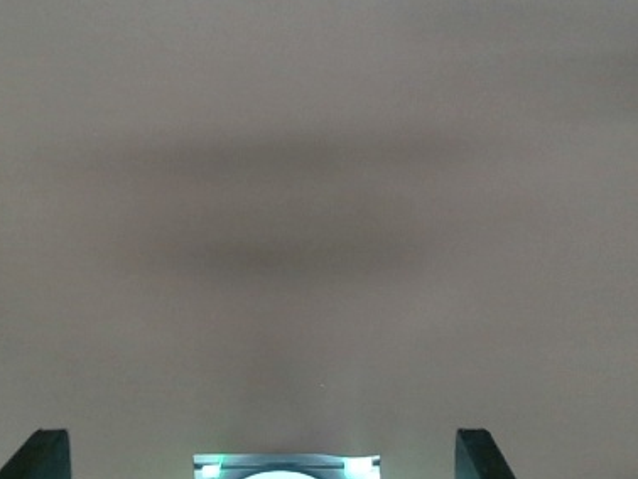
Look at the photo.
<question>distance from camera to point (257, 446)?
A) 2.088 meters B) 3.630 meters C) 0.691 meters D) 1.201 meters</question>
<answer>C</answer>
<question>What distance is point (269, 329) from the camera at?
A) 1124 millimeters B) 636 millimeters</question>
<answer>B</answer>
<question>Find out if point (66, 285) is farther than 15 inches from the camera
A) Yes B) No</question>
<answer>A</answer>
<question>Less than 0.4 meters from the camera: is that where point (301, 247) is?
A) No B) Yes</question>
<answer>A</answer>
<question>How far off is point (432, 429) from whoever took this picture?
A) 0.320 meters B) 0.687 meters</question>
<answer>B</answer>
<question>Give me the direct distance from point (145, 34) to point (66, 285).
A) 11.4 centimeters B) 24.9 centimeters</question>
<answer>B</answer>
